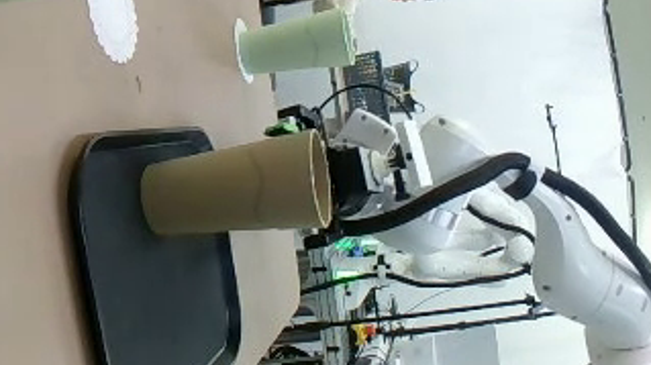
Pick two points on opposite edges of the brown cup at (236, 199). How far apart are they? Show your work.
Actual size ~ 6.7 cm
Endpoints: (228, 150), (242, 228)
Size in the image = sqrt((242 - 228)**2 + (228 - 150)**2) = 79 px
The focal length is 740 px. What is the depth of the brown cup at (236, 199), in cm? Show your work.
Distance from the camera = focal length * actual size / size in the image = 740 * 6.7 / 79 = 62.8 cm
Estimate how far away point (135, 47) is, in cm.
68.4
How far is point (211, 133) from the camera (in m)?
0.89
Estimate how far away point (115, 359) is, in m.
0.55
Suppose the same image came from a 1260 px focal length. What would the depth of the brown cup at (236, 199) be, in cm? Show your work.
Distance from the camera = focal length * actual size / size in the image = 1260 * 6.7 / 79 = 106.9 cm
